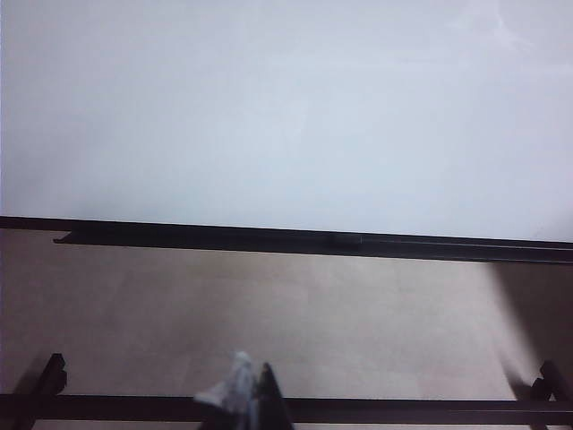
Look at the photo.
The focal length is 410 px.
(1) The whiteboard at pixel x=406, y=116, relative to the gripper: left side or right side?
Solution: Right.
(2) Forward distance along the tool axis, fingertips to the whiteboard at pixel x=406, y=116?
Solution: 13.0 inches.
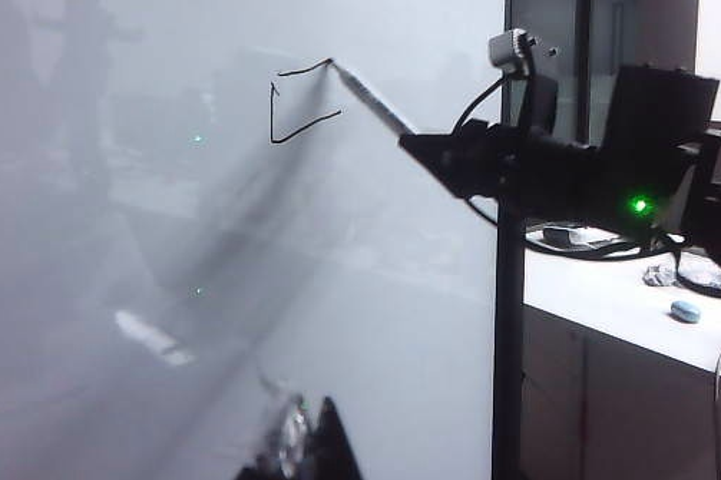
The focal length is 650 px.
(3) The whiteboard at pixel x=122, y=260, relative to the gripper: left side or right side?
Solution: Left.
(4) Forward distance along the tool axis, fingertips to the whiteboard at pixel x=122, y=260?
Solution: 12.4 inches.
